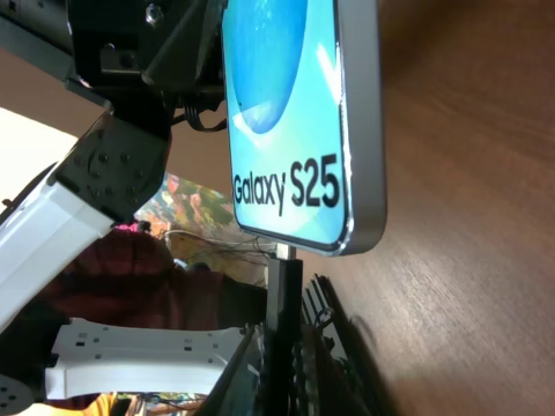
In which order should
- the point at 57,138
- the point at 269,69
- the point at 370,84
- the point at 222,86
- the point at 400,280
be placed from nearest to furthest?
1. the point at 370,84
2. the point at 269,69
3. the point at 222,86
4. the point at 400,280
5. the point at 57,138

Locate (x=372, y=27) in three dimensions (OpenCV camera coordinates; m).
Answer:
(0.016, -0.030, 0.061)

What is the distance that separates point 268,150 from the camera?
8.9 centimetres

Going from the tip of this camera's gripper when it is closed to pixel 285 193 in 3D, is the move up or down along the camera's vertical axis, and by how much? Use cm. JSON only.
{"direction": "up", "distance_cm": 3.8}

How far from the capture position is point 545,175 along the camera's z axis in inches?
14.09

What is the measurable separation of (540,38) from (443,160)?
164 mm

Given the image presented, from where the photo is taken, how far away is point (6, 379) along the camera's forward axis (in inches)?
12.70

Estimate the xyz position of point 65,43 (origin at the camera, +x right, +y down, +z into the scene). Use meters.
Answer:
(-0.123, -0.096, 0.215)

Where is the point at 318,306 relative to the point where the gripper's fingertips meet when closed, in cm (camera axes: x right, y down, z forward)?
(6.6, 12.3, 50.5)

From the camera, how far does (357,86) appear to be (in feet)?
0.201

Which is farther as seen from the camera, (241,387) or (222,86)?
(222,86)

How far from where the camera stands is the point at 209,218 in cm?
276.7

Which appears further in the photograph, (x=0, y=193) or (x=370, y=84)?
(x=0, y=193)

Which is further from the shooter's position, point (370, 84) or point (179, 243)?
point (179, 243)

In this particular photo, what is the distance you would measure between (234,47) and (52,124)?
822mm

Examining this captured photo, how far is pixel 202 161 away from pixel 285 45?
2.654 feet

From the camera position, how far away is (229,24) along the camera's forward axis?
11.2 centimetres

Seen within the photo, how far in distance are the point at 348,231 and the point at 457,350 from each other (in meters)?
0.389

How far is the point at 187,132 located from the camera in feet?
2.726

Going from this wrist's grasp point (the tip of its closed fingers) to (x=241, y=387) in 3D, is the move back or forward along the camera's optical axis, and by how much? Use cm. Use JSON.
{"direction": "back", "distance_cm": 3.2}

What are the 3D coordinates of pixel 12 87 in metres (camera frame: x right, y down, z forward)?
(-0.529, -0.241, 0.738)

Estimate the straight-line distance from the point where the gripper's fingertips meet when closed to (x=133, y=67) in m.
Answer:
0.134

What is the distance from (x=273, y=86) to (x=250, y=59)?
1.7cm

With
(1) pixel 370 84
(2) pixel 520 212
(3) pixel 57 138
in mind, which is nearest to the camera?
(1) pixel 370 84

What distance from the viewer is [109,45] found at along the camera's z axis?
0.161 meters

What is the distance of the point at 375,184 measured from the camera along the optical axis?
0.062 metres
